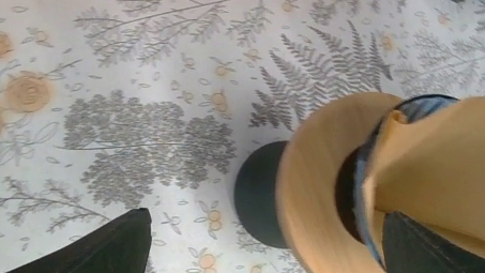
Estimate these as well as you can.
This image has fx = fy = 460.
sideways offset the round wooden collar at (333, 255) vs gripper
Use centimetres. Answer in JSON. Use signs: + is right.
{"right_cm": 3.4}
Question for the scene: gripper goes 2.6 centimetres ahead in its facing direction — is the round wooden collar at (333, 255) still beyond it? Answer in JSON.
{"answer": true}
